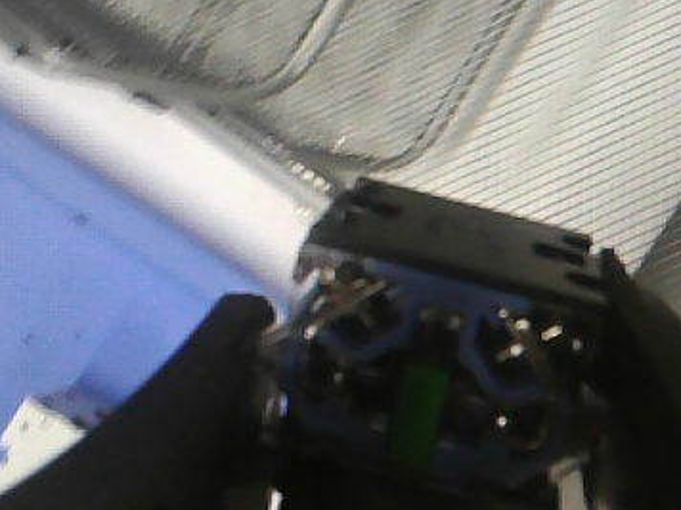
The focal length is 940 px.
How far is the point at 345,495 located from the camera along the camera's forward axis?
106 millimetres

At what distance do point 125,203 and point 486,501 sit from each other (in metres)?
0.318

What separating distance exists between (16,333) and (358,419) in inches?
14.40

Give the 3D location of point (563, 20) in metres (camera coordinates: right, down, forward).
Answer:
(0.095, -0.100, 0.385)

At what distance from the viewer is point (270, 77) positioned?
0.811 ft

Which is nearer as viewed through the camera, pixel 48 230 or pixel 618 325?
pixel 618 325

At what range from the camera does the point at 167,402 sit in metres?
0.094

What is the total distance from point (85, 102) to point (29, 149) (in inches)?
1.57

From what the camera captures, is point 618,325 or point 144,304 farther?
point 144,304

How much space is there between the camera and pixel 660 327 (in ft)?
0.329

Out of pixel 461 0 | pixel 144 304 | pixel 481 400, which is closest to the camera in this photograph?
pixel 481 400

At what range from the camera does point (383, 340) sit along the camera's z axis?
0.104m

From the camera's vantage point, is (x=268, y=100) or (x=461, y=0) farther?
(x=461, y=0)

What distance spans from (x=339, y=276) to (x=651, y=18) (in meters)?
0.314

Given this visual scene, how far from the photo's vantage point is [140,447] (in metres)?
0.085

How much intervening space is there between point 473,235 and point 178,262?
0.953ft

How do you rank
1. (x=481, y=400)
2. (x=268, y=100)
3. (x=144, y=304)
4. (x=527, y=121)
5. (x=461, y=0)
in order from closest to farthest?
(x=481, y=400) < (x=268, y=100) < (x=461, y=0) < (x=527, y=121) < (x=144, y=304)

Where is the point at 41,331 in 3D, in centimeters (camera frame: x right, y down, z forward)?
(-13.1, 3.2, 43.8)

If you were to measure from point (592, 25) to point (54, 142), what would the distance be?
0.245 m

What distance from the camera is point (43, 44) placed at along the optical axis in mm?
231

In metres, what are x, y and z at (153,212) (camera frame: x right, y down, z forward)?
(-0.082, -0.019, 0.426)

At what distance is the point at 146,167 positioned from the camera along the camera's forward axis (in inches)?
16.91

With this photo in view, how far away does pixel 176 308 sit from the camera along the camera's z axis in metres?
0.423
